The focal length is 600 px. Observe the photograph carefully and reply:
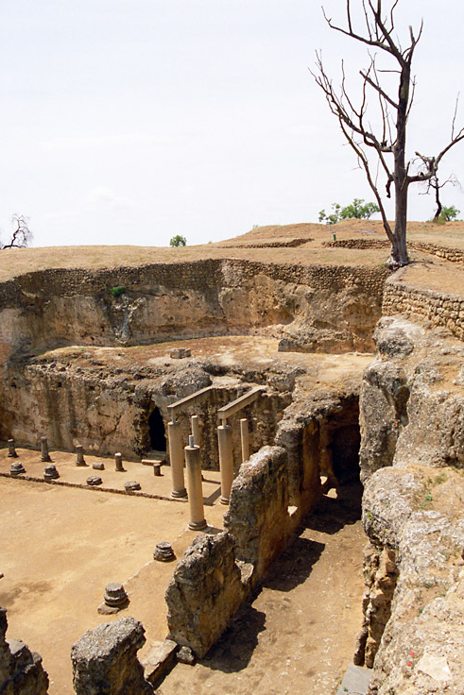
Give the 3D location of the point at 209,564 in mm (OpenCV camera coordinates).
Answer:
(-360, 3434, 9528)

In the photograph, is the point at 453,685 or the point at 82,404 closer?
the point at 453,685

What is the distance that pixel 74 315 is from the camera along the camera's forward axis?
2429cm

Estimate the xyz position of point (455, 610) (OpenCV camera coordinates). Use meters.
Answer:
(1.95, 2.29, 5.26)

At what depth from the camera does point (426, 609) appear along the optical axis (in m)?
5.51

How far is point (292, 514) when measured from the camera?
43.6ft

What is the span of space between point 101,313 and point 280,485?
13.8 m

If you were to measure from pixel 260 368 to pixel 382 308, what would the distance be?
4298mm

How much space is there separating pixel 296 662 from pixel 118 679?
9.89ft

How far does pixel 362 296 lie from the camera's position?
20.3m

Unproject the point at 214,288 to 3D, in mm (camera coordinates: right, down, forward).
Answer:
(-729, -2400, 24070)

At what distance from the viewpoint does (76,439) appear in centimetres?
2094

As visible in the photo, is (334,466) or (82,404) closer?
(334,466)

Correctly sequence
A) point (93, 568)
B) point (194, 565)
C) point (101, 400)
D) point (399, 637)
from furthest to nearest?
point (101, 400)
point (93, 568)
point (194, 565)
point (399, 637)

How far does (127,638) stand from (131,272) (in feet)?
59.4

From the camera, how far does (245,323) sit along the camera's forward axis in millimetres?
23672

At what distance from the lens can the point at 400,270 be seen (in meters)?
18.4

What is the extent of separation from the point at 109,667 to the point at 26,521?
30.7 ft

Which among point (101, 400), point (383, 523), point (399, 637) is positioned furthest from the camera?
point (101, 400)

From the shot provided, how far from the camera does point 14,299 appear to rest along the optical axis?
2310cm

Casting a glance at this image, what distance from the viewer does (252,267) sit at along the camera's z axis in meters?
23.3

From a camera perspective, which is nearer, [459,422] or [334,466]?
[459,422]

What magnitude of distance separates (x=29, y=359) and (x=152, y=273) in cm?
589
